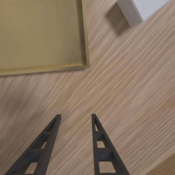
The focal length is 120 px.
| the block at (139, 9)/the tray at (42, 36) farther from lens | The tray. |
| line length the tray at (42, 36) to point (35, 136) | 14.5 centimeters. |
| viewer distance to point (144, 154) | 20.2 centimeters. |
